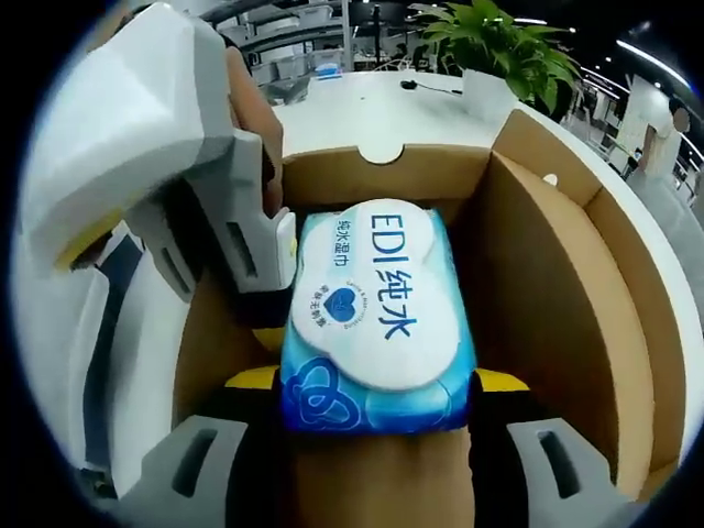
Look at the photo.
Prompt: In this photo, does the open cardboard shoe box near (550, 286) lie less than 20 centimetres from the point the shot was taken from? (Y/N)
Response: Y

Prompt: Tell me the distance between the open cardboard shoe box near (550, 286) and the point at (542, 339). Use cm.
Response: Roughly 2.6 centimetres

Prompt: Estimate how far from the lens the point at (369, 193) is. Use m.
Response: Roughly 0.149 metres

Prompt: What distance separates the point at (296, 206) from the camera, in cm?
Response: Roughly 15.3 centimetres

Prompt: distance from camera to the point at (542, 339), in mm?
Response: Roughly 85 millimetres

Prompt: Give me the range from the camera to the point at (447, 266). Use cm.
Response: Roughly 11.7 centimetres

